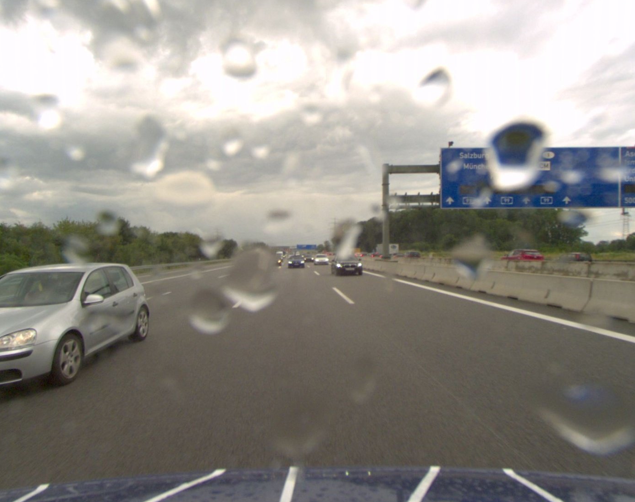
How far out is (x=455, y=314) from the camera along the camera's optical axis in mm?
10896

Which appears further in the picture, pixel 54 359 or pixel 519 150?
pixel 519 150

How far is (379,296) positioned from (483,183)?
2881 cm

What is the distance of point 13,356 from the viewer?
4.42m

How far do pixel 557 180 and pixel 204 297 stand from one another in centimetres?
3650

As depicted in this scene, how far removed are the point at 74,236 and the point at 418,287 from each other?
49.5 m

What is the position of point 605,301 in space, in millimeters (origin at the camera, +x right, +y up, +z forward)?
(6093, -1090, 9250)

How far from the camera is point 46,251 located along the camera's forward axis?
43210mm

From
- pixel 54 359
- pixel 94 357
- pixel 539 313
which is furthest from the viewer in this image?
pixel 539 313

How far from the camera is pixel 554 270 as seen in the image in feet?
60.1

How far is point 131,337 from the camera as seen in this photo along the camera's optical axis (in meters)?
6.99

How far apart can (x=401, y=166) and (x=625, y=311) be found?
111 ft

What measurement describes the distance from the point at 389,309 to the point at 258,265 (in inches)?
1083

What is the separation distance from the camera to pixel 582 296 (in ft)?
32.6

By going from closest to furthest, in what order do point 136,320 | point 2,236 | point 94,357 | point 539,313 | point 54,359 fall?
point 54,359, point 94,357, point 136,320, point 539,313, point 2,236

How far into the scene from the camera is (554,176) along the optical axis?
40.1 metres

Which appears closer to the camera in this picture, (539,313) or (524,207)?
(539,313)

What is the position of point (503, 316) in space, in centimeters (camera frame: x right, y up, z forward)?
(444, -159, 1033)

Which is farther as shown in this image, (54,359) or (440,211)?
(440,211)

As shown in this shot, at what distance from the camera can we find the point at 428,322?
9577 mm

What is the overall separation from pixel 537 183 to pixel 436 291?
2915 centimetres

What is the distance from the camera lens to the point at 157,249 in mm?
78296

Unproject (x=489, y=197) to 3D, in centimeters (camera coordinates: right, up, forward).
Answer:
(1571, 487, 3977)
